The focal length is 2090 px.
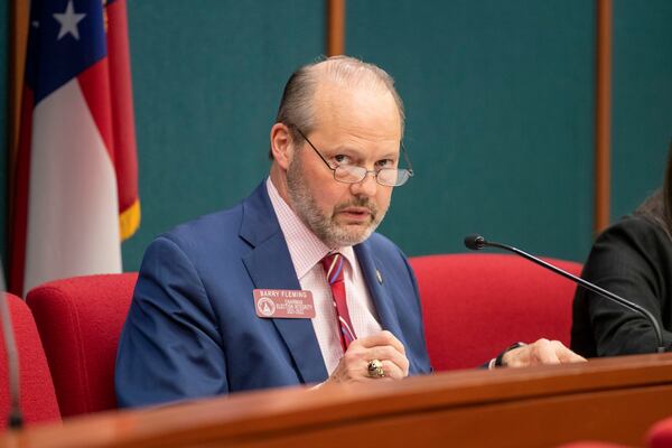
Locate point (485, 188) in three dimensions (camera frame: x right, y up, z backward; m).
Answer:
(0.69, 0.16, -9.60)

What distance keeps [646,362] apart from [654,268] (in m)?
2.39

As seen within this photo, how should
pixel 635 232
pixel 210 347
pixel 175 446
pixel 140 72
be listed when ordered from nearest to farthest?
pixel 175 446 < pixel 210 347 < pixel 635 232 < pixel 140 72

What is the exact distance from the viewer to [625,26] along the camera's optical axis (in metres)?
10.6

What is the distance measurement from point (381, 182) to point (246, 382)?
2.35 ft

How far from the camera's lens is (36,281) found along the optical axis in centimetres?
599

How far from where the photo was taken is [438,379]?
2863 millimetres

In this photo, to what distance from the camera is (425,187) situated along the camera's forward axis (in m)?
9.22

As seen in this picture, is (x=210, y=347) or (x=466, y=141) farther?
(x=466, y=141)

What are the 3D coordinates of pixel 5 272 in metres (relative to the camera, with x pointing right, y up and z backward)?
(-1.04, -0.15, -6.59)

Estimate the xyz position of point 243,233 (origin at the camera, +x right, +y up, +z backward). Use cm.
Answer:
(-22, -2, -493)

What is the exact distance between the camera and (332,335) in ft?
16.1

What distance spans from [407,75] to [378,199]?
13.2 ft

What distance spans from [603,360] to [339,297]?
5.27ft

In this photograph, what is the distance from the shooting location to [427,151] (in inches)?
364

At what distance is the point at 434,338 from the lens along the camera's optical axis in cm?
639

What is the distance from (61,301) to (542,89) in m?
5.64

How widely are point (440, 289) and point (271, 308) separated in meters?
1.84

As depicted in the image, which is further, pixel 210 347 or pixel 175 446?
pixel 210 347

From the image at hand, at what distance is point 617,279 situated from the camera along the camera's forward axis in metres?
5.62

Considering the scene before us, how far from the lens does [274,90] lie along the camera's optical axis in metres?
8.16

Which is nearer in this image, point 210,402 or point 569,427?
point 210,402

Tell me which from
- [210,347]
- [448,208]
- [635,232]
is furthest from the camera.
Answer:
[448,208]
